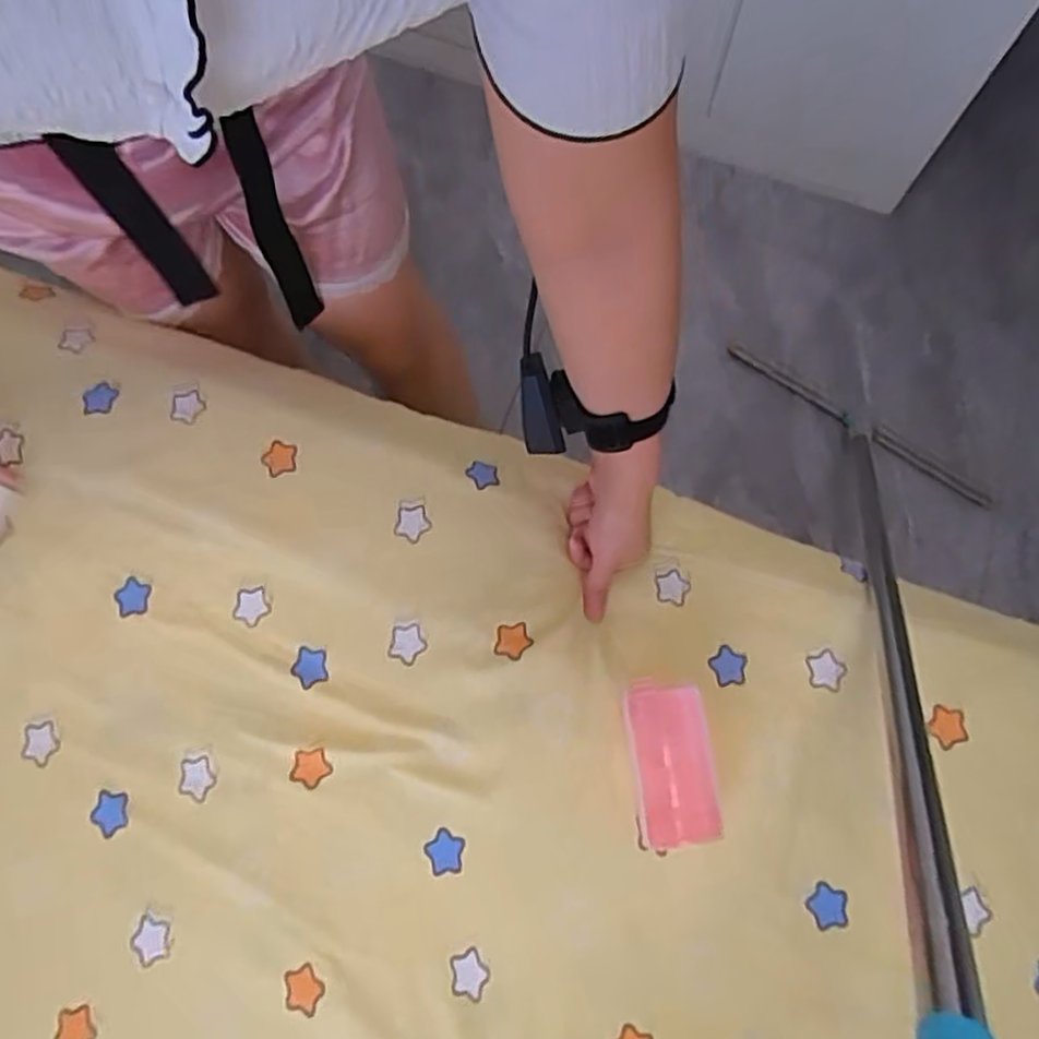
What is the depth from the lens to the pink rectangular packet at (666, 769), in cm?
55.6
